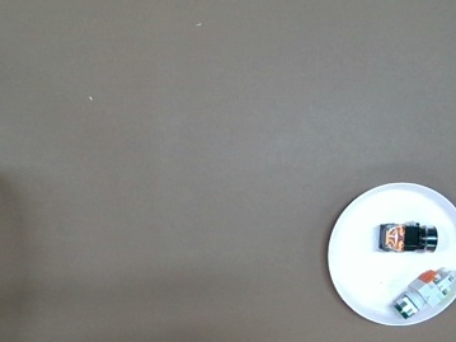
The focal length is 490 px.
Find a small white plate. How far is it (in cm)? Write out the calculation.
Location: (371, 277)
Edge pixels: (400, 183), (400, 324)
Span in the image = 324 - 183 = 141 px
Physical span ≈ 18.3 cm
Distance = focal length * physical span / span in the image = 490 * 18.3 / 141 = 63.6 cm
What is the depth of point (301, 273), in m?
0.650
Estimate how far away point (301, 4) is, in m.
0.621
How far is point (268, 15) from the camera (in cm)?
62.2
